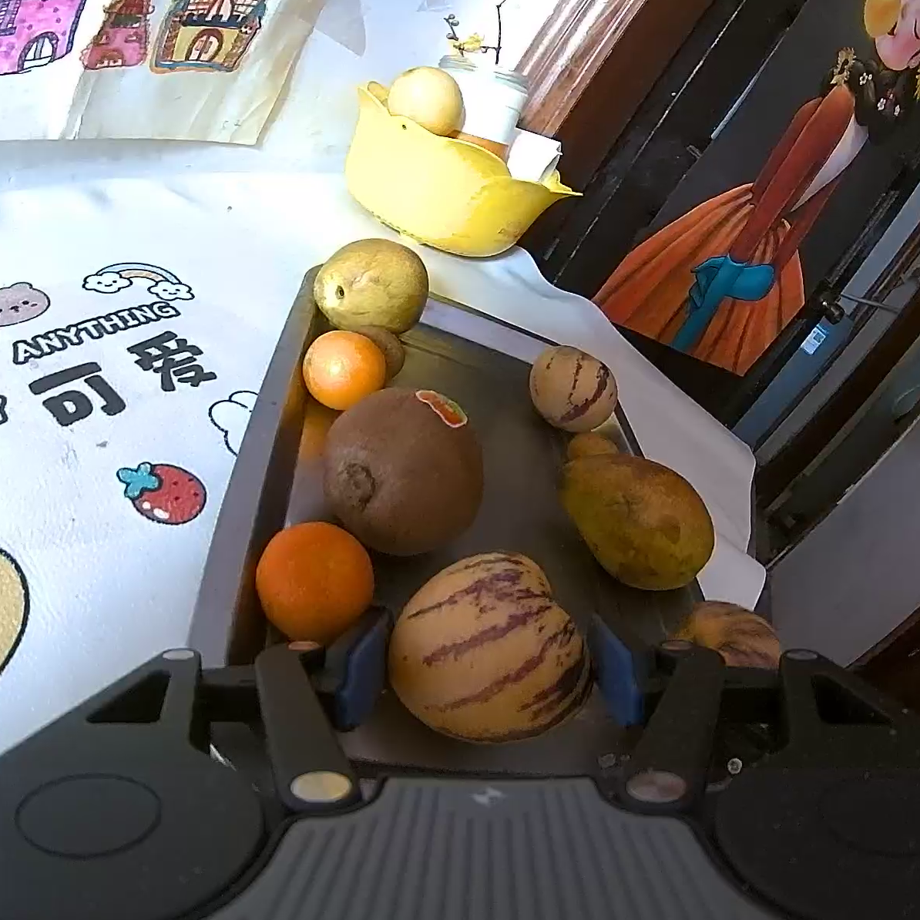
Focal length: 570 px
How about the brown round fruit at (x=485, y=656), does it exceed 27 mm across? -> Yes.
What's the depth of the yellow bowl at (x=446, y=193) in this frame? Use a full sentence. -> The yellow bowl at (x=446, y=193) appears at a camera distance of 39.2 cm.
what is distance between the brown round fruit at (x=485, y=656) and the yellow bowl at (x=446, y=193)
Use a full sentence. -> The segment joining the brown round fruit at (x=485, y=656) and the yellow bowl at (x=446, y=193) has a length of 37.6 cm.
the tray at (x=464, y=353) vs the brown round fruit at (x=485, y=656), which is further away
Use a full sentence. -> Of the tray at (x=464, y=353) and the brown round fruit at (x=485, y=656), the one with the larger depth is the tray.
